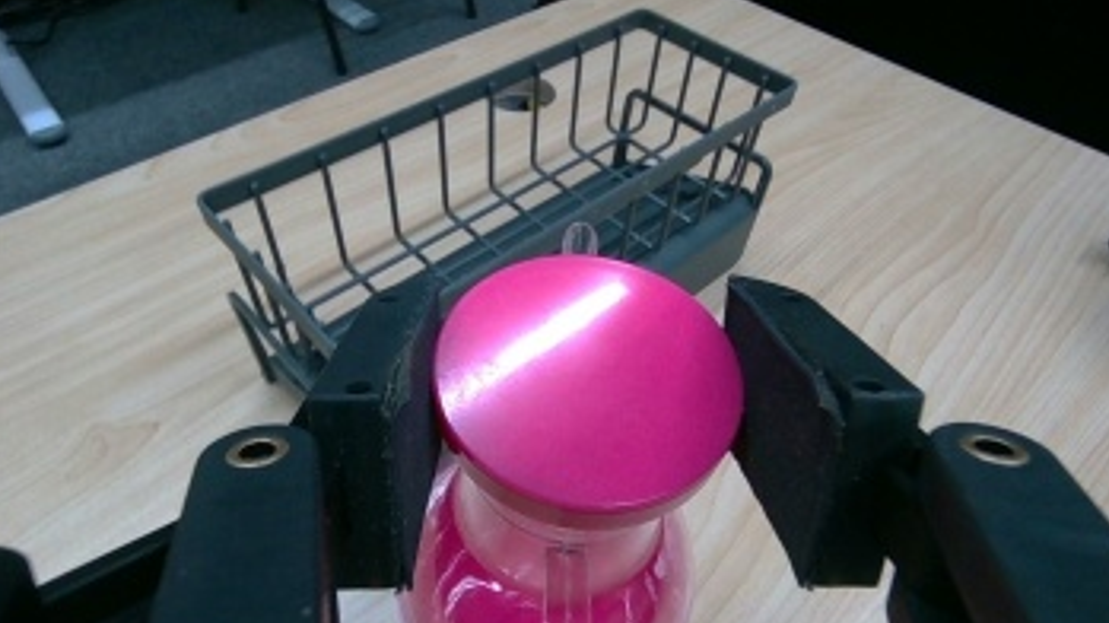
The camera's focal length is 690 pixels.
the round pink lid observed depth = 9 centimetres
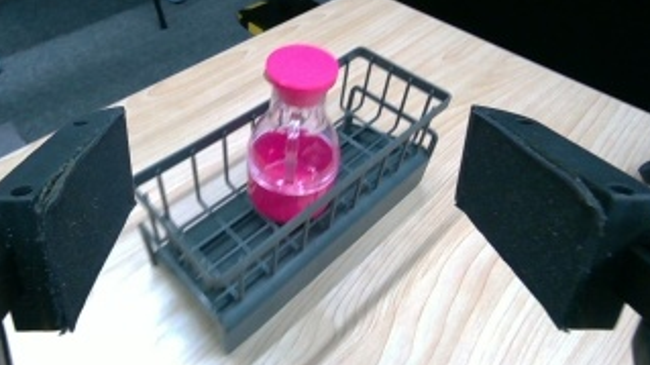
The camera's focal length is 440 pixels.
the round pink lid observed depth = 25 centimetres
